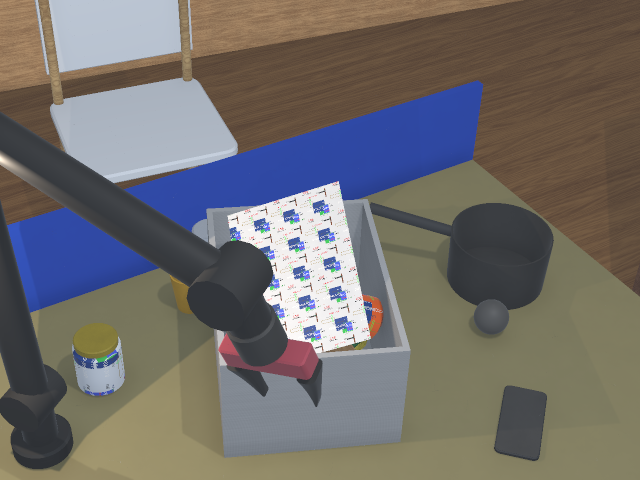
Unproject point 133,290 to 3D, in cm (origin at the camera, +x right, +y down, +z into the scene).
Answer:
(-36.8, 10.0, 207.3)

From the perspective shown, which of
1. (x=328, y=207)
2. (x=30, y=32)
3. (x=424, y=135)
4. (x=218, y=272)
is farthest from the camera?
(x=30, y=32)

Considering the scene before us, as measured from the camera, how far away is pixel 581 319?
6.701 ft

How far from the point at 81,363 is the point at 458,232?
799mm

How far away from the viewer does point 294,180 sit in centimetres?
220.9

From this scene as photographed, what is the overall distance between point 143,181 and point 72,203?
221.4 centimetres

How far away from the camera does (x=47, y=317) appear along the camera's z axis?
2007 mm

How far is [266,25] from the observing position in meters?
4.160

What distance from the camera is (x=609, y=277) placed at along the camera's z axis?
7.028 feet

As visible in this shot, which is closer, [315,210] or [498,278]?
[315,210]

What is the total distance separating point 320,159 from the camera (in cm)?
221.4

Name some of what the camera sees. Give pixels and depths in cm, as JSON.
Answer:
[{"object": "ball", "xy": [491, 316], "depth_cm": 196.0}]

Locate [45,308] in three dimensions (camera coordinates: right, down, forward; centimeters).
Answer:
(-53.0, 13.2, 202.7)

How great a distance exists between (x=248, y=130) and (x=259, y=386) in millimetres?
2379

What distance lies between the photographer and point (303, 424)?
68.11 inches

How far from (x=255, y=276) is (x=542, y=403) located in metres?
0.815

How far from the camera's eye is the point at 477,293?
204.5 centimetres

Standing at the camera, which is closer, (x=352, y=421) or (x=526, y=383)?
(x=352, y=421)
